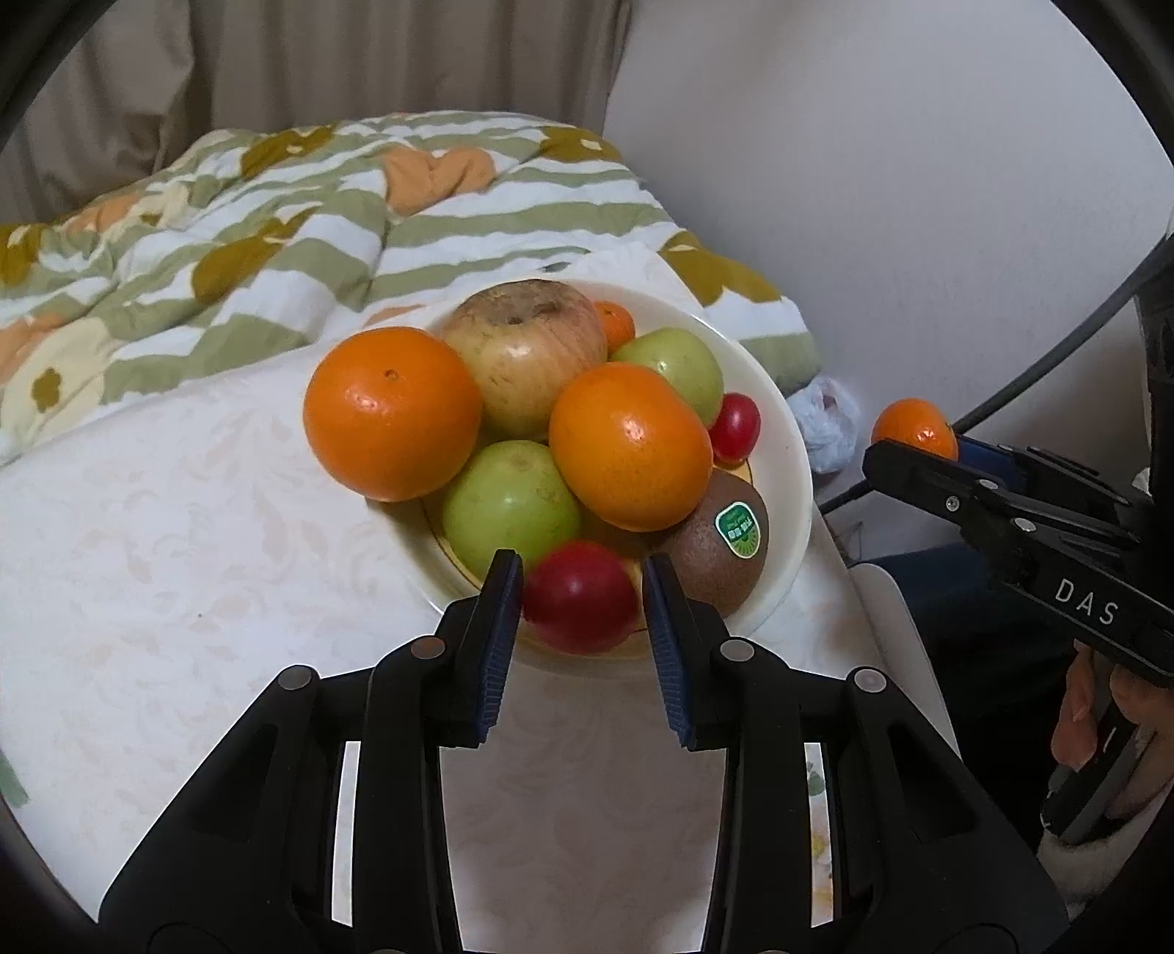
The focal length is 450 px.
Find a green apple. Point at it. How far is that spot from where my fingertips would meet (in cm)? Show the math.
Where the fingertips would meet: at (583, 566), depth: about 13.1 cm
Green apple: at (679, 356), depth: about 18.9 cm
Forward = object depth - fingertip depth = 18.9 - 13.1 = 5.8 cm
Right of the fingertips: about 4.1 cm
Down from the fingertips: about -7.5 cm
Total distance = sqrt(forward^2 + right^2 + down^2) = sqrt(5.8^2 + 4.1^2 + (-7.5)^2) = 10.3 cm
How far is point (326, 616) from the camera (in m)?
0.15
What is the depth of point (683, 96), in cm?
75.0
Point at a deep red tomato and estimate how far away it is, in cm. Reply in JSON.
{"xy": [580, 601], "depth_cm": 10.1}
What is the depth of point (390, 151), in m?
0.63
